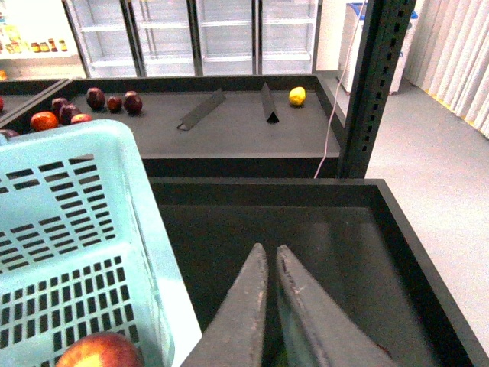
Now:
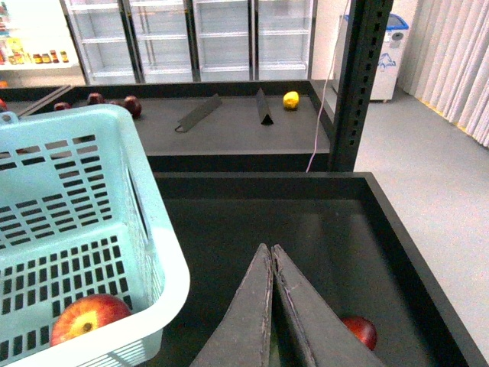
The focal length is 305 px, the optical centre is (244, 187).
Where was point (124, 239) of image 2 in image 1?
[128, 260]
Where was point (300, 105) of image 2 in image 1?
[307, 101]
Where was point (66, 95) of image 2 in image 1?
[64, 90]
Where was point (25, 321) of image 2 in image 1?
[25, 356]
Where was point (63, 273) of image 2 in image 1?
[65, 300]
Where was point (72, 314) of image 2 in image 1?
[73, 359]
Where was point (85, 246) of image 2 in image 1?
[88, 268]
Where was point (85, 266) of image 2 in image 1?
[87, 291]
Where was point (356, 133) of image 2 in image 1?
[369, 139]
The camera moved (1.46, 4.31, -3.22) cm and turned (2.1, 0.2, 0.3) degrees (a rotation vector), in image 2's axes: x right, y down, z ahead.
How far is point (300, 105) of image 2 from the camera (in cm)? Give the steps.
Match in image 1: (307, 101)
Lens distortion: small
Corrected for the turn = (307, 101) rotated by (-2.1, -0.2, -0.3) degrees = (305, 113)
Disparity in y = 113 - 105 = 8 px, too small to triangulate
Estimated depth ≈ 132.6 cm
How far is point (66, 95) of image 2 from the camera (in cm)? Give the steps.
Match in image 1: (64, 90)
Lens distortion: small
Corrected for the turn = (64, 90) rotated by (-2.1, -0.2, -0.3) degrees = (64, 103)
Disparity in y = 103 - 95 = 8 px, too small to triangulate
Estimated depth ≈ 140.6 cm
